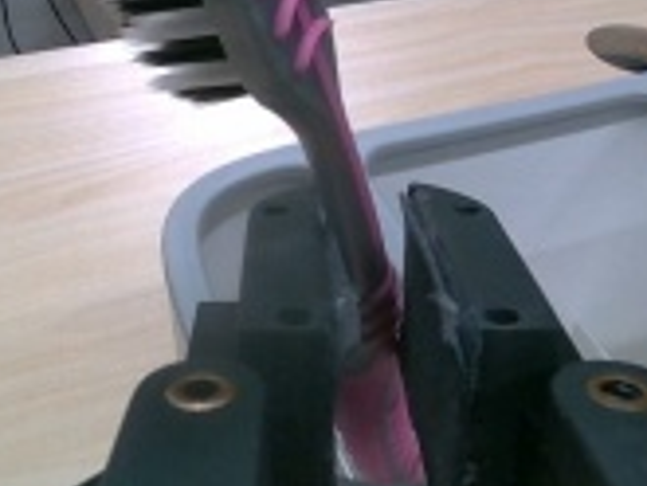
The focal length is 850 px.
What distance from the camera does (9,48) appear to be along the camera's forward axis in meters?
1.483

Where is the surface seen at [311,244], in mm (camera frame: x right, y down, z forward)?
(-1, 0, 93)

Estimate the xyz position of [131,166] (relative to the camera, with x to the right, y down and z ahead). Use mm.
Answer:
(-76, -30, 331)

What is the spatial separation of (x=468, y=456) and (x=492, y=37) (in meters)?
0.375

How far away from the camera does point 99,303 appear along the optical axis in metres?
0.276

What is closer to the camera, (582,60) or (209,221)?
(209,221)

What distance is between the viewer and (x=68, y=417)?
0.244 meters

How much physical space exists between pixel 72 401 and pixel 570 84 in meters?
0.269

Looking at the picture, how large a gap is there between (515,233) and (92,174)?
18.9cm

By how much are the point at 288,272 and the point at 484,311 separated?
0.066 ft

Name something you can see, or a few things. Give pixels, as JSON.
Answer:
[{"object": "pink toothbrush", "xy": [276, 29]}]

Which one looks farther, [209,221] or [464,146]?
[464,146]

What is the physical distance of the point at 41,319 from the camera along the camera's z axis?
27.0 centimetres

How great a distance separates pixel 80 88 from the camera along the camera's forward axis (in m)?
0.368

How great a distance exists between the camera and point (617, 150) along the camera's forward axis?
19.1 cm

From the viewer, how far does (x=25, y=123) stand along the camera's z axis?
0.347 m

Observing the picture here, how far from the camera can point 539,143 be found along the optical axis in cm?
17.9

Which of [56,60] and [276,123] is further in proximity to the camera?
[56,60]
